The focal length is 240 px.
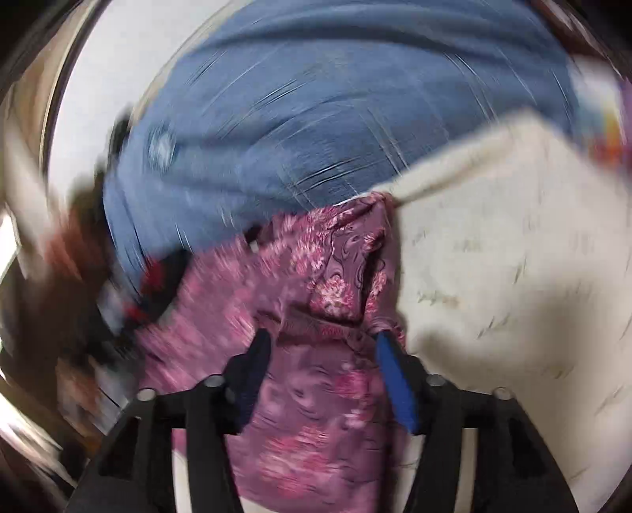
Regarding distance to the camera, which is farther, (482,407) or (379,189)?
(379,189)

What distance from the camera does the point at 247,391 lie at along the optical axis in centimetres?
8.0

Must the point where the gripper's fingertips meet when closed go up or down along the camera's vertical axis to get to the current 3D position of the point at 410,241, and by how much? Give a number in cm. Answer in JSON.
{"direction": "up", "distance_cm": 6.3}

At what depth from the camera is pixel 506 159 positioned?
20.0 centimetres

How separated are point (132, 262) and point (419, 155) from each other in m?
0.809

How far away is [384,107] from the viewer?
25.3 centimetres

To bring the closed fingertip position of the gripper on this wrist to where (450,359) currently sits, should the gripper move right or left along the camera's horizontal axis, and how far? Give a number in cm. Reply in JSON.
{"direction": "right", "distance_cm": 7.6}

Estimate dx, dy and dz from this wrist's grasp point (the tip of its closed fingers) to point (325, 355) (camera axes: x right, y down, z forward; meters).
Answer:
(0.002, 0.026, 0.043)

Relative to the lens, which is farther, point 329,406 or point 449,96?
point 449,96

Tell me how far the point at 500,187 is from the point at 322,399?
0.250 m

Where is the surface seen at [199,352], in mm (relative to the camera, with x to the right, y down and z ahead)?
(-159, 106, 277)

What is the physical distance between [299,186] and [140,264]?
57.2cm

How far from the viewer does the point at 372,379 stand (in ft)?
0.466

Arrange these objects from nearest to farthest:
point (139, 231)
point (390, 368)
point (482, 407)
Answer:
point (482, 407)
point (390, 368)
point (139, 231)

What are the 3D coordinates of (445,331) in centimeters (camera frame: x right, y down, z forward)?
(7.8, 3.8, 13.6)

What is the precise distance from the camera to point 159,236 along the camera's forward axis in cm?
51.5

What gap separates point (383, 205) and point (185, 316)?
0.357 m

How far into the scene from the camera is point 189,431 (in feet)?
0.169

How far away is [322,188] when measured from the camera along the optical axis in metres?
0.347

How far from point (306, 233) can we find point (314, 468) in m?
0.242

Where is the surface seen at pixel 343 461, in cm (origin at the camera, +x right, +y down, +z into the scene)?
(1.4, 11.5, 11.3)

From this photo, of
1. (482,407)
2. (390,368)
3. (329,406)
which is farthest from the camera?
(329,406)

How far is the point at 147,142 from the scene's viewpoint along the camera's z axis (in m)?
0.394

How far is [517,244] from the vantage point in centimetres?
13.7

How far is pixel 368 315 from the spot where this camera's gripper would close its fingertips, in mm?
54

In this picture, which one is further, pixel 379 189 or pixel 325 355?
pixel 379 189

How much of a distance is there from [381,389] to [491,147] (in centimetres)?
29.2
